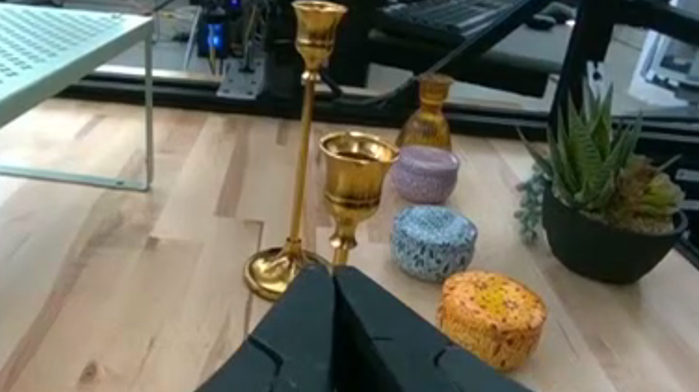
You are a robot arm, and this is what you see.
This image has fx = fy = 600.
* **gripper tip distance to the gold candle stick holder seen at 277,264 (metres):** 0.340
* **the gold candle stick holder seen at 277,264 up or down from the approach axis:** down
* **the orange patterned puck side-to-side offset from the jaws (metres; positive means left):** -0.118
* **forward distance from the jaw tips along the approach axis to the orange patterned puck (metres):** 0.218
